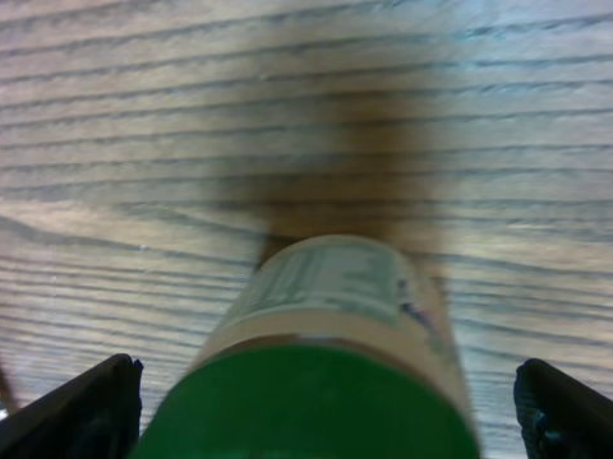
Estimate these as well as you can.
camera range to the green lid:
0.06 meters
